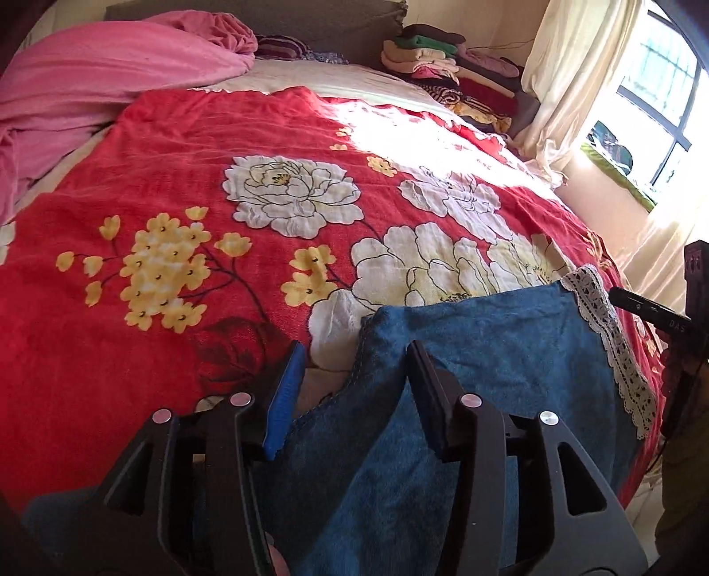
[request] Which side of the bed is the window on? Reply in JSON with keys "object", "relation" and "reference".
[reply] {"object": "window", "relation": "to the right of", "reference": "bed"}
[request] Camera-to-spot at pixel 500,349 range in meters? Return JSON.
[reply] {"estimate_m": 0.147}
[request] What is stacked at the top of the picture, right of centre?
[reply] It is a pile of folded clothes or fabrics.
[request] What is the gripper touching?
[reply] blue denim fabric
